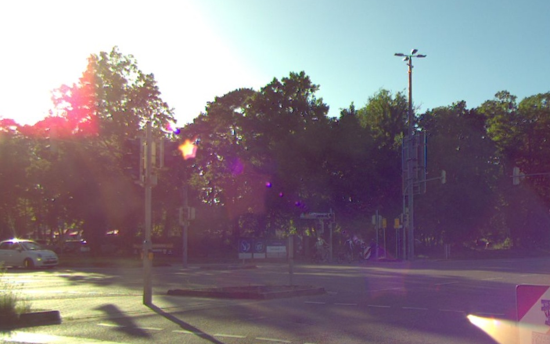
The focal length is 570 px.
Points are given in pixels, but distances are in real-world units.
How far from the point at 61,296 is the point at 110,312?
296cm

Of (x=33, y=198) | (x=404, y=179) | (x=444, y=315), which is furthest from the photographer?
(x=33, y=198)

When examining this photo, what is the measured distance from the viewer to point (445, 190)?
187ft

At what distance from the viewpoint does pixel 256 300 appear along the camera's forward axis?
1137cm

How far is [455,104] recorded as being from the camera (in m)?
66.1

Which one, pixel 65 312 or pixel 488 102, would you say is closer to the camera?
pixel 65 312

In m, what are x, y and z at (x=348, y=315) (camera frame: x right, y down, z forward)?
(1.21, 2.26, 9.17)

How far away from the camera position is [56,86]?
165ft

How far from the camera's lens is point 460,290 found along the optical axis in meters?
13.0

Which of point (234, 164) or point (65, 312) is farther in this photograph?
point (234, 164)

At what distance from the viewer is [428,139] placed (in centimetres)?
5940

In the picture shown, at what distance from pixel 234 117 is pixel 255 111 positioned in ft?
41.4

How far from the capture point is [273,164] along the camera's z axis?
53061mm

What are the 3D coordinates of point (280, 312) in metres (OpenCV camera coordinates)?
(0.11, 2.27, 9.52)

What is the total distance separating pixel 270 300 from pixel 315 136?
166ft

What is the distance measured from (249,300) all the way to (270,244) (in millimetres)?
39184

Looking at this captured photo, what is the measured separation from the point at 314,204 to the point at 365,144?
7.50 meters

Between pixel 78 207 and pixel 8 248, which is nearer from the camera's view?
pixel 8 248

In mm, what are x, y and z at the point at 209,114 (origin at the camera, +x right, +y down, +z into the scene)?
(-7368, -6342, 67885)

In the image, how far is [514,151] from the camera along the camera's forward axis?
227 ft

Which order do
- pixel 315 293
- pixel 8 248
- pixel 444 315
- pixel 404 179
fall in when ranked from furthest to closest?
1. pixel 404 179
2. pixel 8 248
3. pixel 315 293
4. pixel 444 315

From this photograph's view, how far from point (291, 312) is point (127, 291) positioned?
5.04m

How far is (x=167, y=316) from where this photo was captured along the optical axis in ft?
30.7
